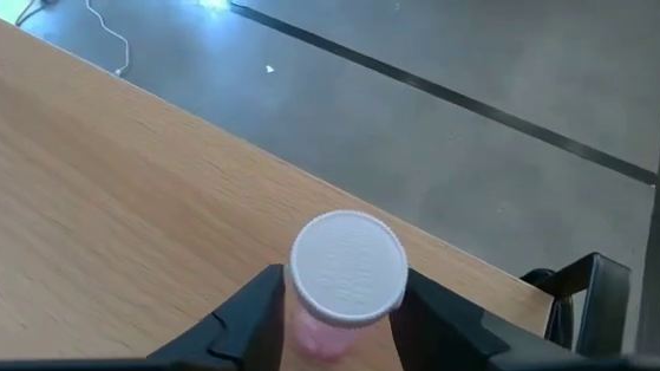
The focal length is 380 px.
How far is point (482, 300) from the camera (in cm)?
14.8
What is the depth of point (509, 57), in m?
1.81
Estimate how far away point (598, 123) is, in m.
1.64
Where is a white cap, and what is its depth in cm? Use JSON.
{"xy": [348, 261], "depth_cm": 8.6}
